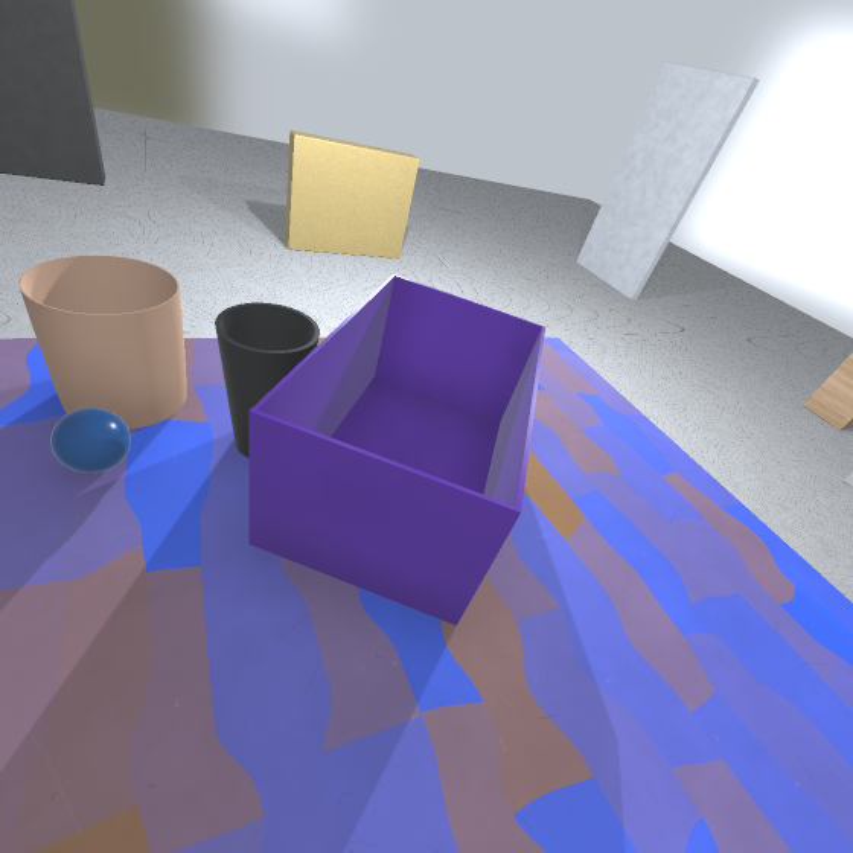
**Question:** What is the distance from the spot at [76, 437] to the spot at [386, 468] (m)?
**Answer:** 0.203

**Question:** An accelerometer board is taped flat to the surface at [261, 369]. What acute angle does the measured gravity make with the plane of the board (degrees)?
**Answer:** 6

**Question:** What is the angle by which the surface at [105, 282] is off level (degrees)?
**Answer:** 90

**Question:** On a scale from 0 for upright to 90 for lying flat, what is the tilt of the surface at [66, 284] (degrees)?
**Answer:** 0

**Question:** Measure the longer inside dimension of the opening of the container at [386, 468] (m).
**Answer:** 0.222

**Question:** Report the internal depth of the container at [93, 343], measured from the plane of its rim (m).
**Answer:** 0.088

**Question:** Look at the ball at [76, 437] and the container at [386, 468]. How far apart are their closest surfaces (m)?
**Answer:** 0.101

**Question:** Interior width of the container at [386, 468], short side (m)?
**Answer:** 0.137

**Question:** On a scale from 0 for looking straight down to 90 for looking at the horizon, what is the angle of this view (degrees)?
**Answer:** 52

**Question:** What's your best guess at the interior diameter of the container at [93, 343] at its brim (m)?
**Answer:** 0.088

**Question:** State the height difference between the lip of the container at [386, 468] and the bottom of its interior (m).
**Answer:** 0.108

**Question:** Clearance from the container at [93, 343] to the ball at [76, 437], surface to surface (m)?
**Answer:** 0.012

